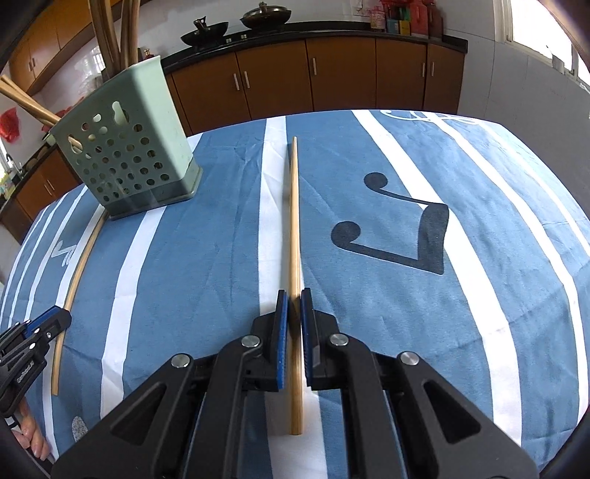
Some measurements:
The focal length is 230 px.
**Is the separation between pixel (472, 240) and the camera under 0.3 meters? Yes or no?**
Yes.

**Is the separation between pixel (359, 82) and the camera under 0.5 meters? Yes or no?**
No.

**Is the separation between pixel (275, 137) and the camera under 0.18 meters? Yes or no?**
No.

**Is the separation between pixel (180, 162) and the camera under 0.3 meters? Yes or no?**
Yes.

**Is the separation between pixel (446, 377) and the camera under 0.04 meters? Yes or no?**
No.

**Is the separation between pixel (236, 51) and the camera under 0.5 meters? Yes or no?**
No.

